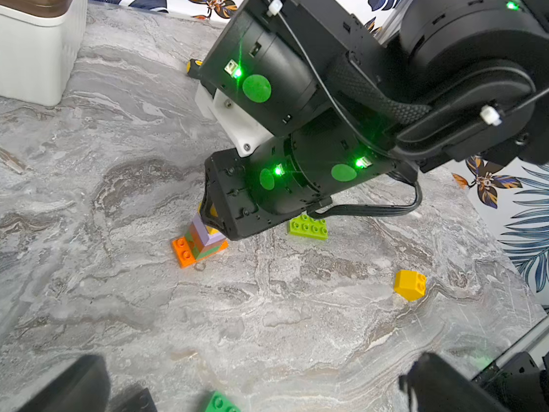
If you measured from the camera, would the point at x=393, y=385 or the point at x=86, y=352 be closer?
point at x=86, y=352
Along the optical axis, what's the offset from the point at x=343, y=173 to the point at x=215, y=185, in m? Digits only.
0.057
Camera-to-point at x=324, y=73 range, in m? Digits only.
0.171
